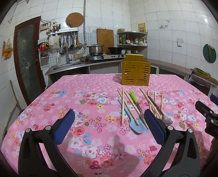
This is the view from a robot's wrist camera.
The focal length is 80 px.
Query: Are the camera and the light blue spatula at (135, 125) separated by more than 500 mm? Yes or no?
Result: no
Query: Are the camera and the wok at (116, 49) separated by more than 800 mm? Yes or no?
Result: yes
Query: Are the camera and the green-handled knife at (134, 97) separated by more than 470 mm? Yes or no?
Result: no
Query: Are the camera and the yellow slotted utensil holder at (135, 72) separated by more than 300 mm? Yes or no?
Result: yes
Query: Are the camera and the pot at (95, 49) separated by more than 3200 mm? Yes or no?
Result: no
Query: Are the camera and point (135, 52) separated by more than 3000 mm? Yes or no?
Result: no
